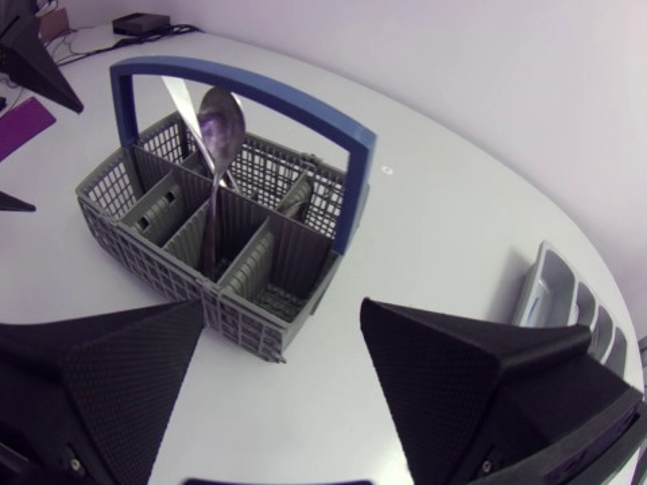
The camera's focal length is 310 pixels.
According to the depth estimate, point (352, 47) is 61.7 cm from the camera.
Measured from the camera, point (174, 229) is 27.2 cm away.
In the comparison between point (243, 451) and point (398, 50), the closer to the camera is point (243, 451).
